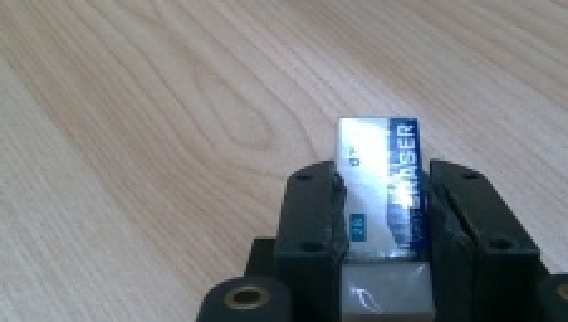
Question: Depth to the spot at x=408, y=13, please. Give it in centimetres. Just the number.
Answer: 14.7

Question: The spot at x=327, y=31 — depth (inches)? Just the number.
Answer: 5.8

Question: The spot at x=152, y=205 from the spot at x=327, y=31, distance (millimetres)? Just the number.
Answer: 65

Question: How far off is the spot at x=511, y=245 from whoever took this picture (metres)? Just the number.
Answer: 0.068

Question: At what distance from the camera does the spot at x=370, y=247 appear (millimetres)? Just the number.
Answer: 85

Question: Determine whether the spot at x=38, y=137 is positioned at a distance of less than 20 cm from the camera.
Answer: Yep

